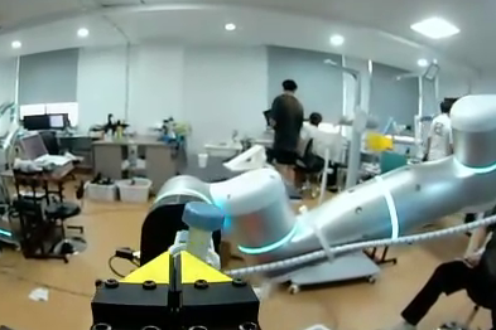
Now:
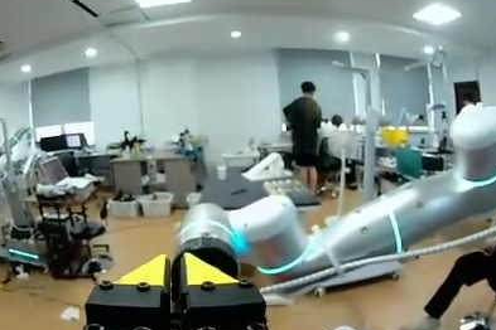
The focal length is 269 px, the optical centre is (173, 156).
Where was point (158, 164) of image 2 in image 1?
[139, 149]
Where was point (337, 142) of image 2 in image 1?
[322, 142]
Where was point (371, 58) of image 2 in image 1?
[363, 63]
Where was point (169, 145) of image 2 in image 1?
[152, 131]
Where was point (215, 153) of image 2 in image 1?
[197, 142]
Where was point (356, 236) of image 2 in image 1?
[349, 217]
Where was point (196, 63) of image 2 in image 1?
[186, 53]
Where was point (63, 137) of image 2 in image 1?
[47, 117]
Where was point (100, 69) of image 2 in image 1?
[90, 51]
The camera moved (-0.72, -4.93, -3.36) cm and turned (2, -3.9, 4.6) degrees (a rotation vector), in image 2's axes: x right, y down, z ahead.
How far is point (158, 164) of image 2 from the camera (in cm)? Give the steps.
Match in image 1: (139, 149)
Lens distortion: small
Corrected for the turn = (139, 149) rotated by (-2, 3.9, -4.6) degrees = (157, 160)
Parallax in y = 160 - 164 = -4 px, too small to triangulate
Depth by eye ≈ 381.7 cm
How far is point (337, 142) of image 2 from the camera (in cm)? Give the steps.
Match in image 1: (322, 142)
Lens distortion: too large to triangulate
Depth by eye ≈ 260.7 cm
